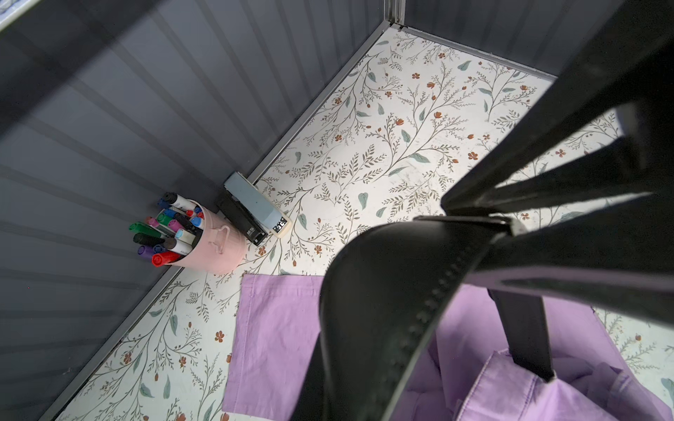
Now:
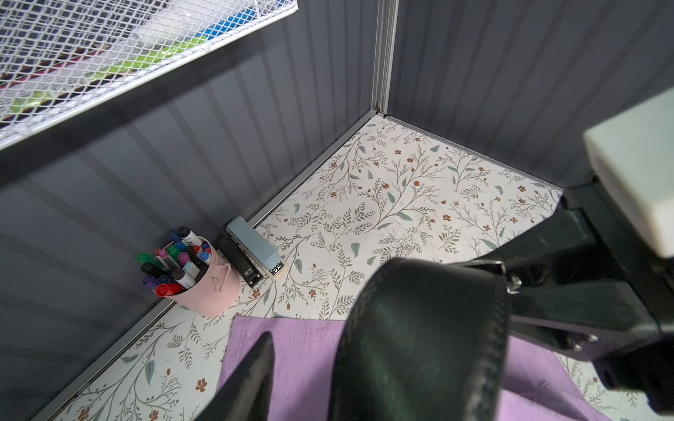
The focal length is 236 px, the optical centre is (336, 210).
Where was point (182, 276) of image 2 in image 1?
[175, 244]
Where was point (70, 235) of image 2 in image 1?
[57, 211]
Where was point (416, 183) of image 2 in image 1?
[437, 115]
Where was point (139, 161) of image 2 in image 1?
[104, 124]
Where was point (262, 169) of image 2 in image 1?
[254, 115]
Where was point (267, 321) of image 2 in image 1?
[274, 279]
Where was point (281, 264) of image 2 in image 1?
[284, 221]
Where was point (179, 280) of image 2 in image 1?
[173, 249]
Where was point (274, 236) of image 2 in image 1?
[276, 190]
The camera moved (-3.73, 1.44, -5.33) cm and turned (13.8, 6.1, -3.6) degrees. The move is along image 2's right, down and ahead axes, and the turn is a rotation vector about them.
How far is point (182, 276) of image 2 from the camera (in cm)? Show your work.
Match in image 1: (175, 244)
Lens distortion: small
With the camera's turn undone = (175, 244) rotated by (-13.8, -6.1, 3.6) degrees = (118, 298)
Disparity in x = 118 − 182 = -64 px
Pixels from centre = 118 − 336 = -218 px
Depth = (focal length × move right − pixels from centre × move ahead) / disparity = (236 × (-3.73) − (-218) × (-5.33)) / (-64) = (-880.28 − 1161.94) / (-64) = -2042.22 / (-64) = 31.9 cm
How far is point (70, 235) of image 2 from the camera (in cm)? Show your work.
Match in image 1: (57, 211)
Lens distortion: small
With the camera's turn undone = (57, 211) rotated by (-13.8, -6.1, 3.6) degrees = (-21, 252)
Disparity in x = -21 − 70 = -91 px
Pixels from centre = -21 − 336 = -357 px
Depth = (focal length × move right − pixels from centre × move ahead) / disparity = (236 × (-3.73) − (-357) × (-5.33)) / (-91) = (-880.28 − 1902.81) / (-91) = -2783.09 / (-91) = 30.6 cm
